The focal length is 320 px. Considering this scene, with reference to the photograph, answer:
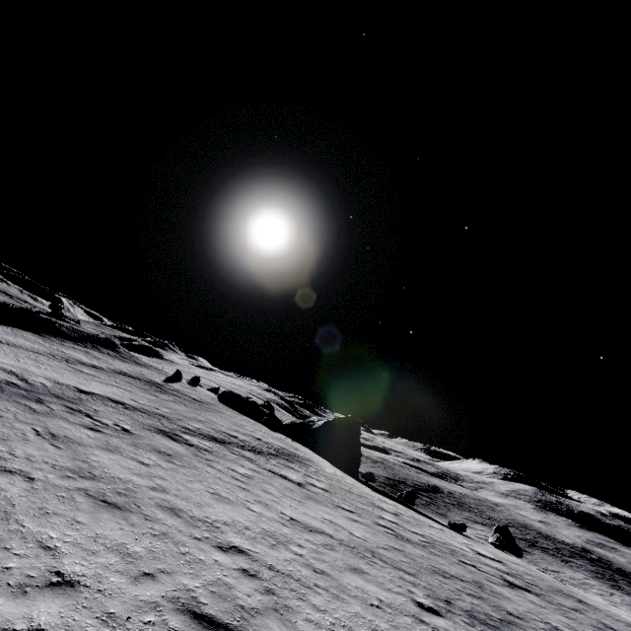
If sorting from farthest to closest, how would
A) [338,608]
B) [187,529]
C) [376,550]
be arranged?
1. [376,550]
2. [187,529]
3. [338,608]

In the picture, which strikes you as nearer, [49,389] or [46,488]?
[46,488]

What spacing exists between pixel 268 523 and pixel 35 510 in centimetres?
646

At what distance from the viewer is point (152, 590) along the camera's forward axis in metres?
5.60

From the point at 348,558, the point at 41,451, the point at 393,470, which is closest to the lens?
the point at 41,451

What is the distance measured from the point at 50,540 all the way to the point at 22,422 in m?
6.92

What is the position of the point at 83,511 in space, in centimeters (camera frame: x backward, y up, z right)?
(-707, -439, -521)

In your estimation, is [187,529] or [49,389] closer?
[187,529]

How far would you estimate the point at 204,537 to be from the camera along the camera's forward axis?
7988mm

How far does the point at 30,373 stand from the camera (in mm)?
17781

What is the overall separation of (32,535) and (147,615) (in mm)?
2688

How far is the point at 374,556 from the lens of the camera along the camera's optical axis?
11141mm

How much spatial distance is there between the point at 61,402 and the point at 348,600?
14.6 metres

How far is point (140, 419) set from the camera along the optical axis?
17297mm

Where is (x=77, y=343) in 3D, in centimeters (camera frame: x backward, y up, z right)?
(-3919, -349, -2957)

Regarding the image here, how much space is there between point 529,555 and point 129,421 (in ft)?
203

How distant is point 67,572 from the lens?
525 cm

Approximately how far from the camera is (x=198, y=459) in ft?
46.7

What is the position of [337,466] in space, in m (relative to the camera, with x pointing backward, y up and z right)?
(-33.31, -15.98, 2.34)

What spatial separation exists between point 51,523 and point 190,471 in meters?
6.37

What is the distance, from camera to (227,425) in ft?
85.7

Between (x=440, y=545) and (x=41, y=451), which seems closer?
(x=41, y=451)

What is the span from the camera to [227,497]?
11211 millimetres
